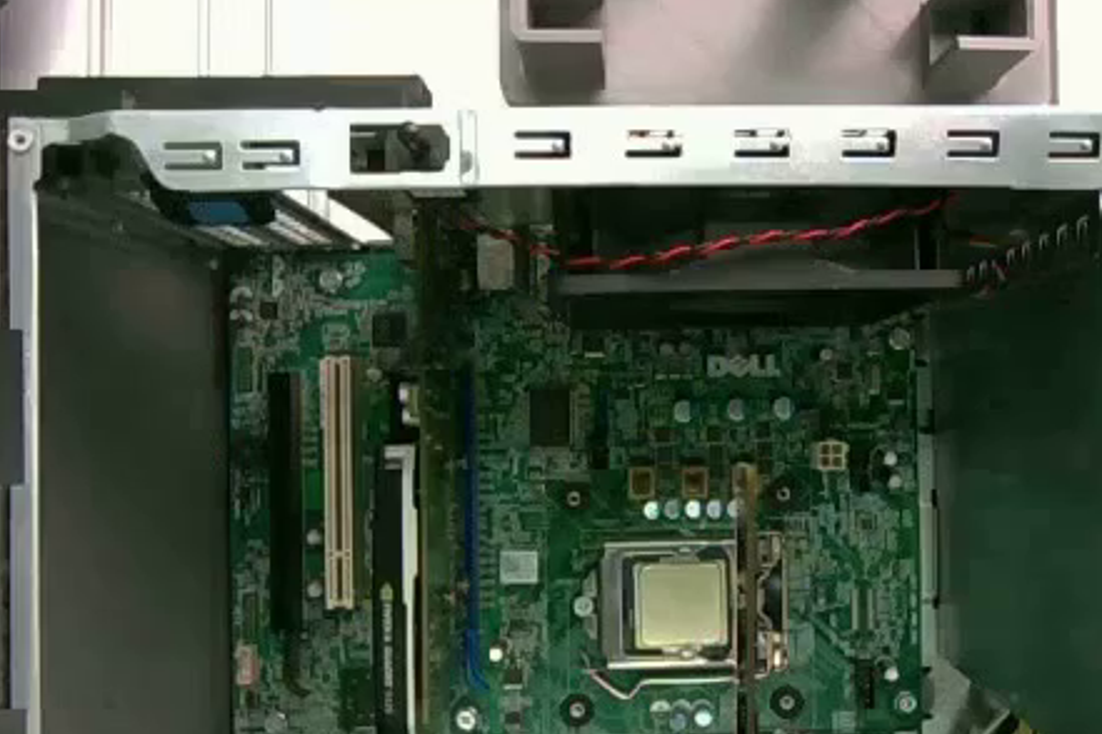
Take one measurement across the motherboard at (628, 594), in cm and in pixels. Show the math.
Real size ≈ 24.5 cm
Endpoints: (233, 594), (920, 594)
Size in pixels = 920 - 233 = 687 px
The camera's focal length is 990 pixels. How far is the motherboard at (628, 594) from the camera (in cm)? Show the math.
Distance = focal length × real size / size in pixels = 990 × 24.5 / 687 = 35.3 cm
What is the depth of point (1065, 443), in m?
0.258
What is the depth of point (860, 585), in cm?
36.0
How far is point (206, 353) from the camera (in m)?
0.331
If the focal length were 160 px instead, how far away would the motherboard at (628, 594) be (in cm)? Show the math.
Distance = focal length × real size / size in pixels = 160 × 24.5 / 687 = 5.7 cm
